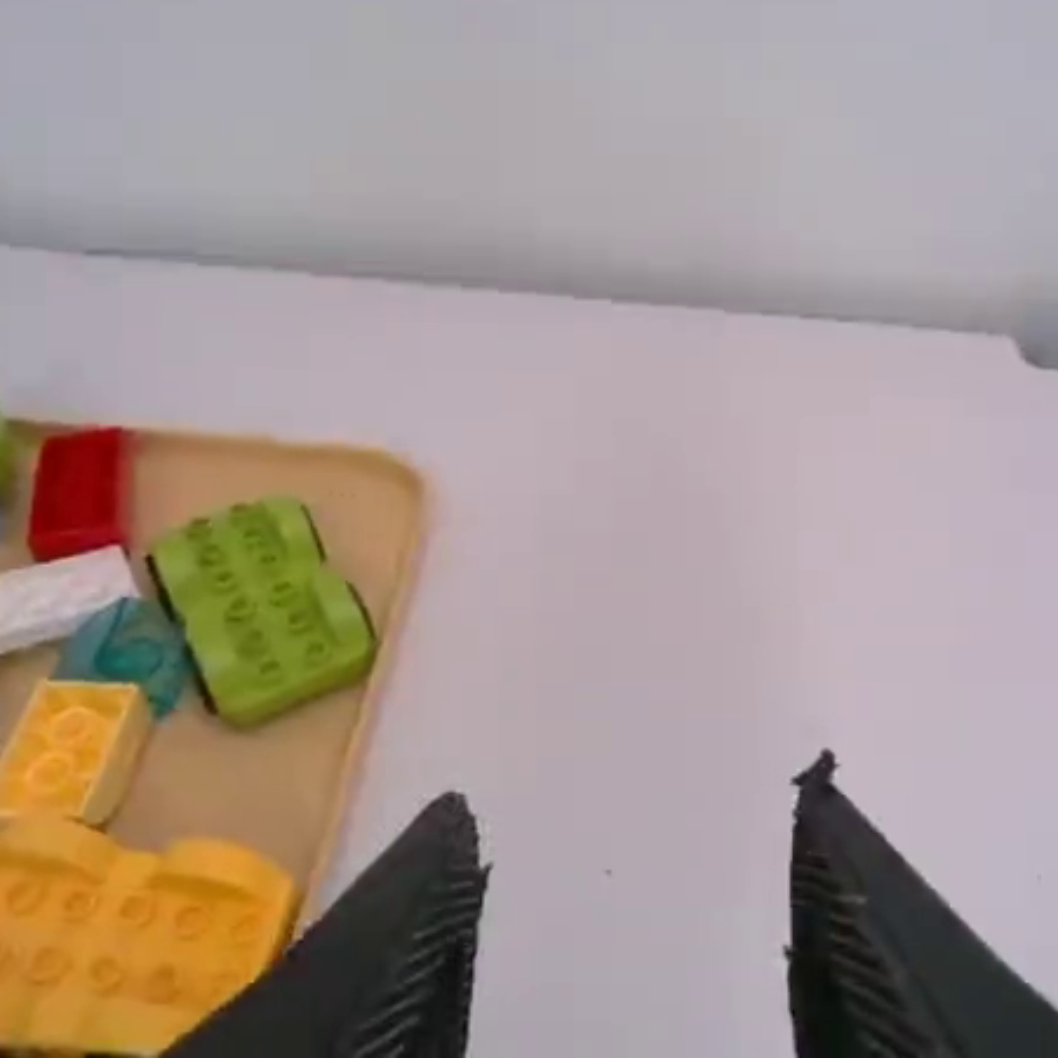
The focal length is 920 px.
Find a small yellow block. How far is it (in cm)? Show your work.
Location: (67, 748)
Endpoints: (42, 817), (109, 683)
Apparent size = √((109 - 42)² + (817 - 683)²) = 150 px
Actual size ≈ 4.6 cm
Distance from the camera = focal length · actual size / apparent size = 920 · 4.6 / 150 = 28.2 cm
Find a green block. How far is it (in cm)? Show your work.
Location: (264, 607)
Endpoints: (186, 641), (339, 573)
Apparent size = √((339 - 186)² + (641 - 573)²) = 167 px
Actual size ≈ 5.6 cm
Distance from the camera = focal length · actual size / apparent size = 920 · 5.6 / 167 = 30.9 cm
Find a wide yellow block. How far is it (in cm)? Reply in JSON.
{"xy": [92, 934], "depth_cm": 25.1}
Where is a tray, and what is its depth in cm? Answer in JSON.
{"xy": [370, 497], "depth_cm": 41.2}
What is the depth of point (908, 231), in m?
0.54
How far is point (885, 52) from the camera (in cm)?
47.2
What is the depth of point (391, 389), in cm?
47.1
